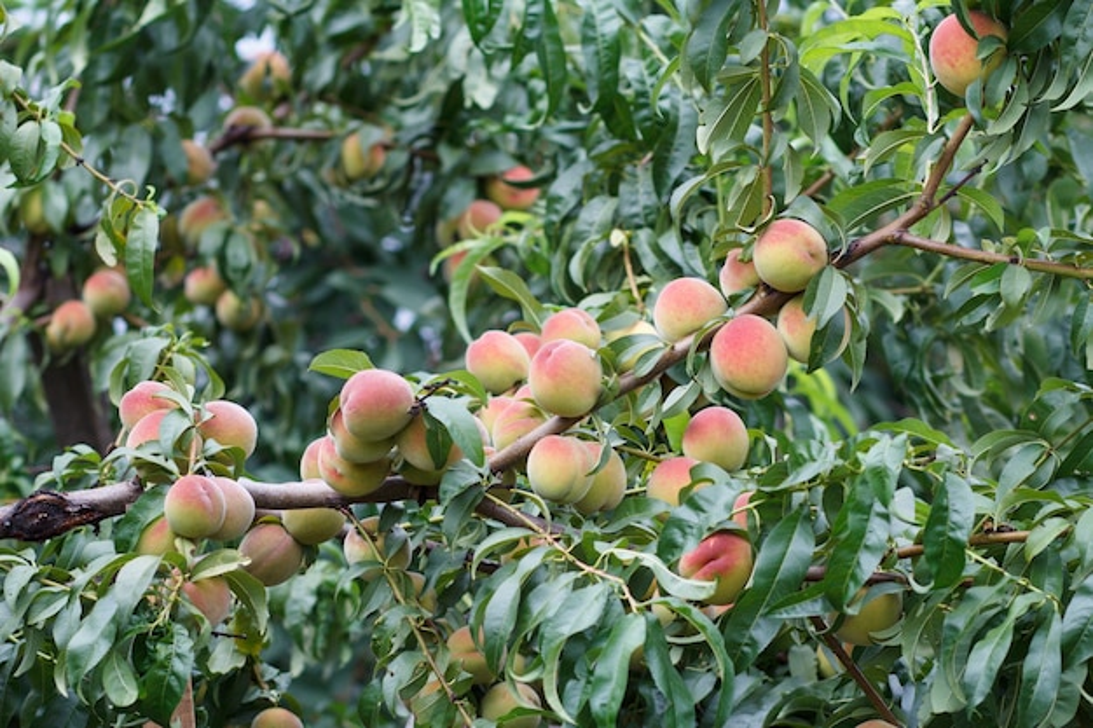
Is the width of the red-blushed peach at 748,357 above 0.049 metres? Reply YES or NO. YES.
